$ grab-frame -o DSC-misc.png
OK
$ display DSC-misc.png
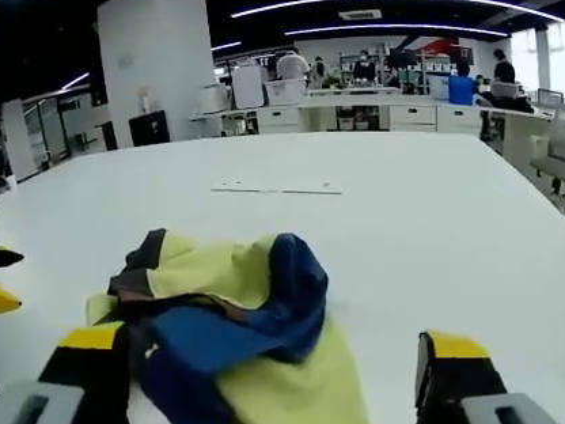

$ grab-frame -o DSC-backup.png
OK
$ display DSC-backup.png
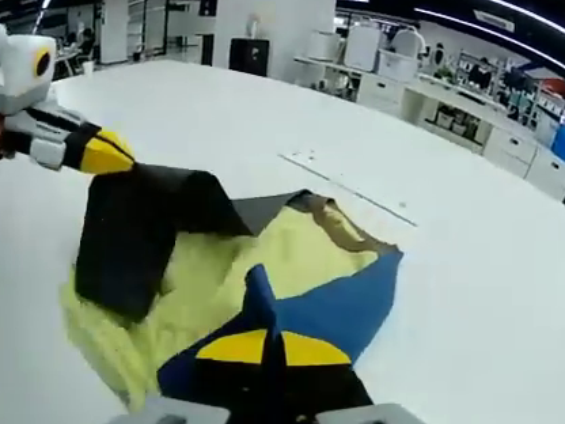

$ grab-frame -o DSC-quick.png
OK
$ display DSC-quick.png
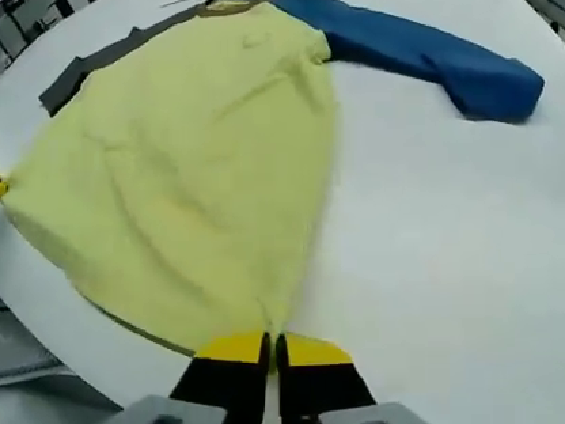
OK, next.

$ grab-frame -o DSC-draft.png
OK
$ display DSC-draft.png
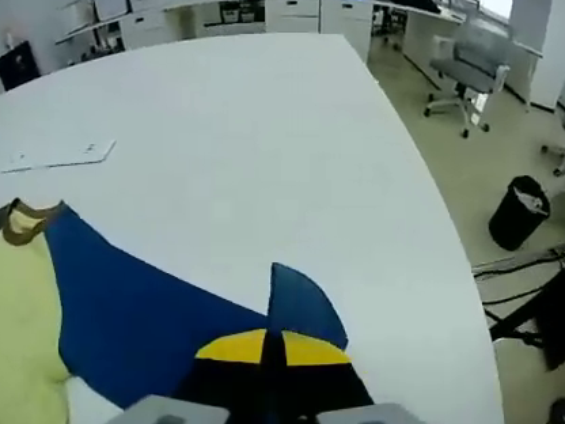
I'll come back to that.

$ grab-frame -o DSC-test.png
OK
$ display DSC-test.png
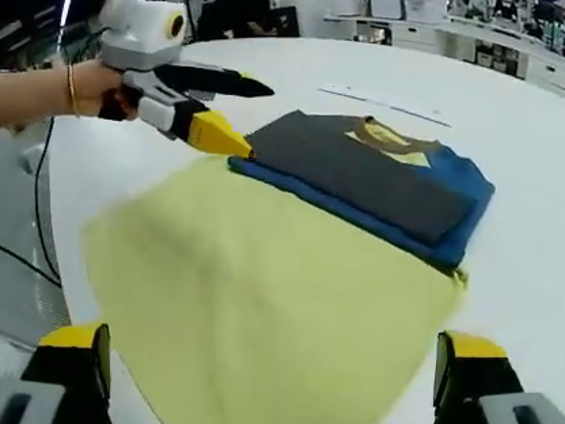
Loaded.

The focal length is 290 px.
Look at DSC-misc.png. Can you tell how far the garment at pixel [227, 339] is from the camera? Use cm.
The camera is 20 centimetres from the garment at pixel [227, 339].
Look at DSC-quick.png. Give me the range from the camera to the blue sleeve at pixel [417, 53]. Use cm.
The camera is 20 centimetres from the blue sleeve at pixel [417, 53].
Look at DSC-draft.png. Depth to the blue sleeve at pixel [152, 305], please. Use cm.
Around 21 centimetres.
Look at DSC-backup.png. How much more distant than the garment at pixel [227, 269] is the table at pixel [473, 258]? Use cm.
It's 6 centimetres deeper.
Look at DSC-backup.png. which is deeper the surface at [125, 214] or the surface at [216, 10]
The surface at [216, 10] is the farther one.
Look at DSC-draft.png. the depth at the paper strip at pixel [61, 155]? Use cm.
About 36 centimetres.
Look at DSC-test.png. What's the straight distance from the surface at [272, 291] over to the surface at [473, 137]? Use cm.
39 centimetres or so.
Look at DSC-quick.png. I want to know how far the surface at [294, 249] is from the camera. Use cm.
That's 15 centimetres.
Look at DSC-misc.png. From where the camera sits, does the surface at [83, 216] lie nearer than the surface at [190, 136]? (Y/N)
Y
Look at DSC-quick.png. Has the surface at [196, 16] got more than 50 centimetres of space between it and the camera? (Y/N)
N
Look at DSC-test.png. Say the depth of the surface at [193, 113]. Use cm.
The surface at [193, 113] sits about 20 centimetres away.
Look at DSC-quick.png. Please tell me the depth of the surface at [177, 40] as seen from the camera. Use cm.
The camera is 29 centimetres from the surface at [177, 40].
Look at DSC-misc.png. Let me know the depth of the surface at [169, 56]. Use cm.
Somewhere near 255 centimetres.
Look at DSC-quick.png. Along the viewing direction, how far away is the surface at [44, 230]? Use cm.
I'd estimate 18 centimetres.
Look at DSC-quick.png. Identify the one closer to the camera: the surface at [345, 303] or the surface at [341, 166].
the surface at [345, 303]
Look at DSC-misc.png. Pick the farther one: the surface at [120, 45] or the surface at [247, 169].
The surface at [120, 45] is the more distant one.
